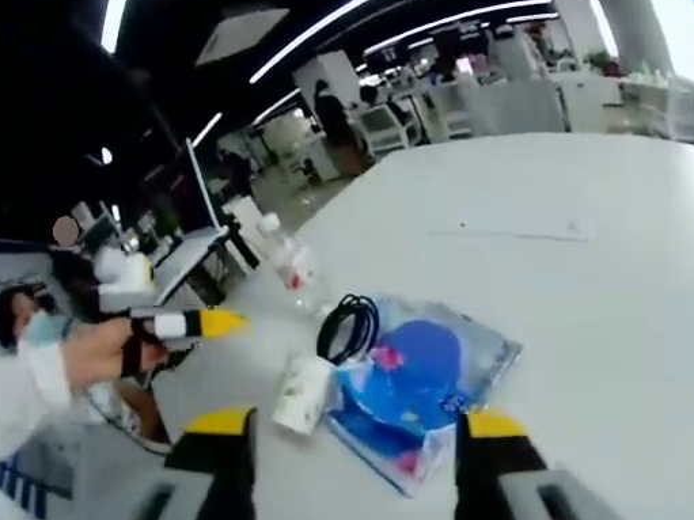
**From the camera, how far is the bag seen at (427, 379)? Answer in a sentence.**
The camera sees the bag seen at (427, 379) at a depth of 0.248 metres.

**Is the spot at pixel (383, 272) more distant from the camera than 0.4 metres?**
yes

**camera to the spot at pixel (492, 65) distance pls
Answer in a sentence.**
The z-distance from the camera to the spot at pixel (492, 65) is 2.261 metres.

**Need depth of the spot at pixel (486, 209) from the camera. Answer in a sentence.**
The camera's distance to the spot at pixel (486, 209) comes out to 0.490 metres.

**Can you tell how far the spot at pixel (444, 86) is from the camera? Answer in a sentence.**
The estimated depth of the spot at pixel (444, 86) from the camera is 2.066 metres.

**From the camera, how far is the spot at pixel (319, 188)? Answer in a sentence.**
The z-distance from the camera to the spot at pixel (319, 188) is 4.440 metres.

